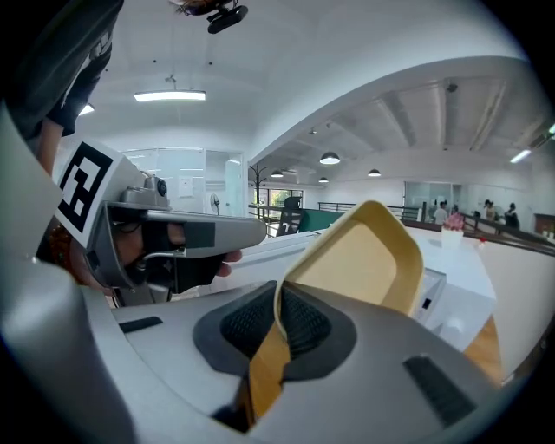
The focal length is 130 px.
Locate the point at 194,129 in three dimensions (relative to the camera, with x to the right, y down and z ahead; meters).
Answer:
(-1.967, -2.113, 2.391)

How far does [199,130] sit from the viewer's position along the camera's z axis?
2.442 m

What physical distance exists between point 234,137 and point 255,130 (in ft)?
1.826

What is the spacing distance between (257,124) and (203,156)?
4.875 ft

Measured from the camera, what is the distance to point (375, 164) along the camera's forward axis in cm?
431.0

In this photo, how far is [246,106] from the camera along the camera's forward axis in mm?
2640

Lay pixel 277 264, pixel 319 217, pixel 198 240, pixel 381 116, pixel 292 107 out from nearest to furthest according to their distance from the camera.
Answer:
1. pixel 198 240
2. pixel 277 264
3. pixel 319 217
4. pixel 292 107
5. pixel 381 116

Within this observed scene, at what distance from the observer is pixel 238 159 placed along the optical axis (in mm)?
3165

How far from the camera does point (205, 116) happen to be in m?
2.392

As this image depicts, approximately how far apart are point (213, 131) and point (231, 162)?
0.919 meters

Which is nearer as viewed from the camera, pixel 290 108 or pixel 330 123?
pixel 290 108

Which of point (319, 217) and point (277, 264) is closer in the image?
point (277, 264)

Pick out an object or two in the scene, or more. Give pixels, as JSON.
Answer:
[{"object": "container", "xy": [365, 256]}]

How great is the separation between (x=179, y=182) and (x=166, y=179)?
0.301 metres

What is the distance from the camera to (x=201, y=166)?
2696mm

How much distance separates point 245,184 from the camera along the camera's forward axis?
10.553 feet

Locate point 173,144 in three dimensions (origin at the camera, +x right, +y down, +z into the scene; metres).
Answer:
(-2.404, -1.732, 2.274)

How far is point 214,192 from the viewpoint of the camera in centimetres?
336.3
